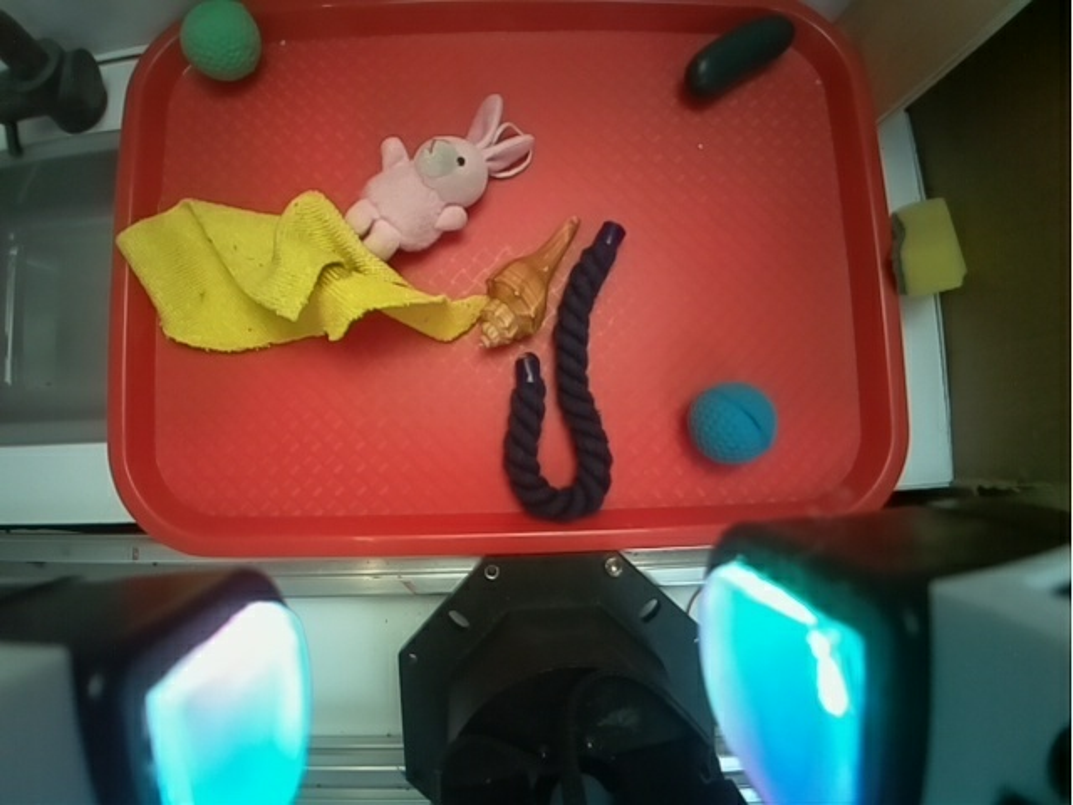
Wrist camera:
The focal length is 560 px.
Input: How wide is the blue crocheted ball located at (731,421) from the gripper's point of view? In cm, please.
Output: 4.2 cm
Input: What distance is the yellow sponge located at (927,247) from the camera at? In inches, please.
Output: 10.8 in
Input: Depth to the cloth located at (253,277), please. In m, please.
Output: 0.280 m
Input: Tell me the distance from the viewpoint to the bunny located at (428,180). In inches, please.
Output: 10.9 in
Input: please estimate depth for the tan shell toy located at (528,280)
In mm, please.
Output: 281 mm
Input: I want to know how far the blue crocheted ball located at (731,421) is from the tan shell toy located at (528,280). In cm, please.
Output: 12.2 cm
